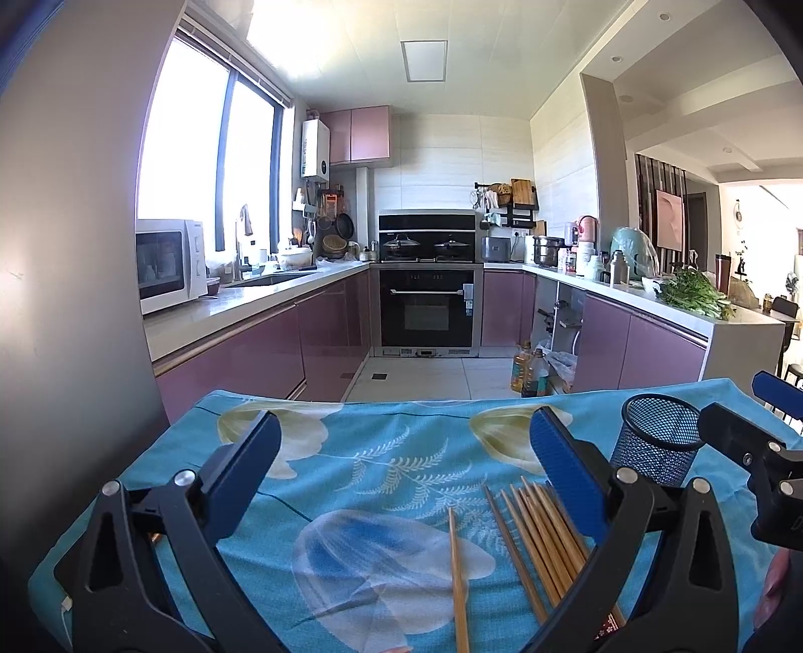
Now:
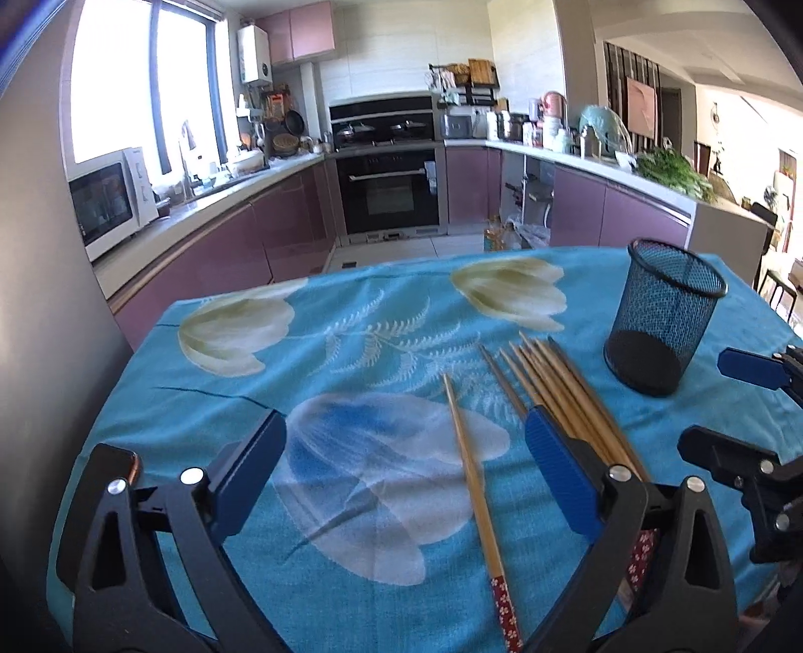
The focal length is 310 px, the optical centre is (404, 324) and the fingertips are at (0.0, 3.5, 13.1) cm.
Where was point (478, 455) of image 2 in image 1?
[466, 574]
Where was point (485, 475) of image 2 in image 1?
[469, 590]
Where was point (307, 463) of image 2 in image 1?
[324, 560]
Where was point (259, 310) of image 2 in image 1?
[296, 422]
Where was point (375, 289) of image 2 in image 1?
[402, 425]
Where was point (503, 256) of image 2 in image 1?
[520, 402]
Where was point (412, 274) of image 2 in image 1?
[436, 414]
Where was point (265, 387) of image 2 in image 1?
[295, 493]
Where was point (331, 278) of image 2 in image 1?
[364, 406]
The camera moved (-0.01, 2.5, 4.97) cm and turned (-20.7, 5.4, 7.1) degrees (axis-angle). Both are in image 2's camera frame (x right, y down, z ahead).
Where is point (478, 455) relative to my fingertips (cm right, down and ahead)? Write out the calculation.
In image 1: (466, 574)
Lens distortion: too large to triangulate
Estimated depth ≈ 16.9 cm
Right of the camera ≈ 4.4 cm
Down from the camera ≈ 7.8 cm
Offset = (right, down, depth) - fingertips = (4.4, 7.8, 16.9) - (0.0, 3.5, 13.1) = (4.4, 4.3, 3.8) cm
Between the fingers? no
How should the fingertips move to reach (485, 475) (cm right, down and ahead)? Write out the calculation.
In image 1: (469, 590)
Lens distortion: too large to triangulate
Estimated depth ≈ 15.7 cm
Right of the camera ≈ 4.6 cm
Down from the camera ≈ 8.6 cm
Offset = (right, down, depth) - fingertips = (4.6, 8.6, 15.7) - (0.0, 3.5, 13.1) = (4.6, 5.1, 2.6) cm
Between the fingers? no
